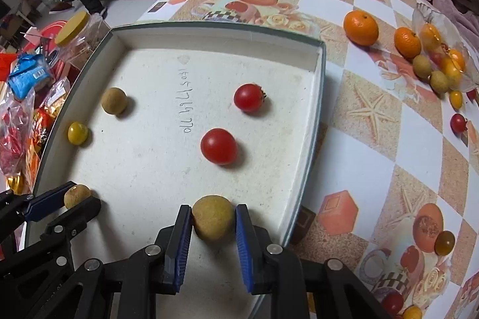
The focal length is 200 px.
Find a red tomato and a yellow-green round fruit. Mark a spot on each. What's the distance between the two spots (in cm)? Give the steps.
Red tomato: pixel (217, 144), depth ≈ 12.3 cm
Yellow-green round fruit: pixel (80, 191), depth ≈ 13.9 cm
Difference in the image plane ≈ 11.6 cm
Depth difference = 13.9 − 12.3 = 1.6 cm
Total distance = √(difference in the image plane² + depth difference²) = √(11.6² + 1.6²) = 11.7 cm
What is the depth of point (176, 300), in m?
0.12
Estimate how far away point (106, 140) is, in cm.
16.7
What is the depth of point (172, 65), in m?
0.17
